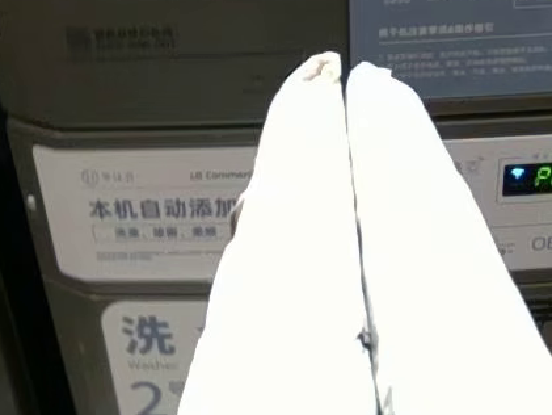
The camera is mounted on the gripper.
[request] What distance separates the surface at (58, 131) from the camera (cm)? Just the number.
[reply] 54.3
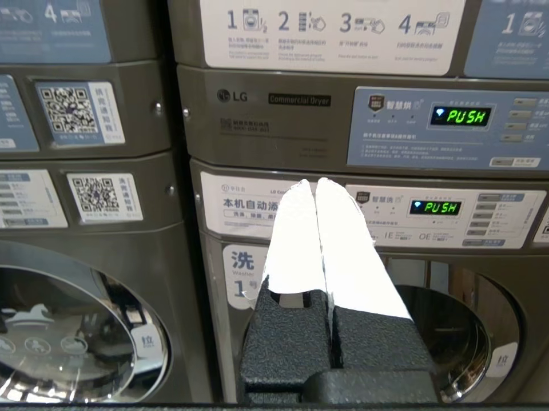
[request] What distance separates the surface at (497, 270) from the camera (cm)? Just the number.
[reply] 58.1
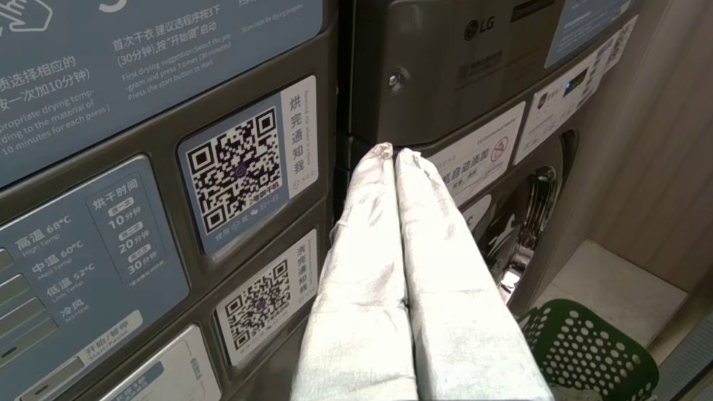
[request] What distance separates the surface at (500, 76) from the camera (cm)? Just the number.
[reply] 45.0
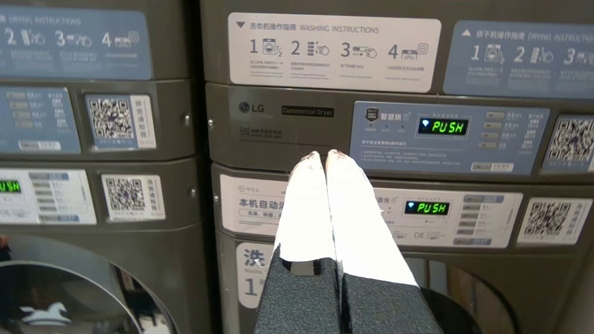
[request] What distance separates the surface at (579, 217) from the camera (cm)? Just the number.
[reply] 58.2
